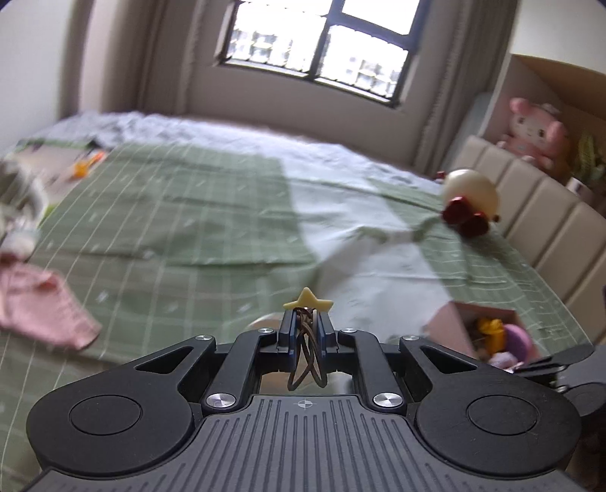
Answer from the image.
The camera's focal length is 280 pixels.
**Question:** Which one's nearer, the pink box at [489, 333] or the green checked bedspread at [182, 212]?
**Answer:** Should be the pink box.

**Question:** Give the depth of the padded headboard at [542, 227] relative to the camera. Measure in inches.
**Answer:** The depth is 29.0 in.

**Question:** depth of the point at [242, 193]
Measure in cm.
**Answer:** The depth is 64.0 cm.

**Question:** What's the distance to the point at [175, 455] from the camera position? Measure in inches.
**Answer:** Looks like 1.6 in.

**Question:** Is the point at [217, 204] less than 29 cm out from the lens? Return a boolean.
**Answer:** false

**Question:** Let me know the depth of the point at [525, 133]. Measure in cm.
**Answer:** Estimated at 102.1 cm.

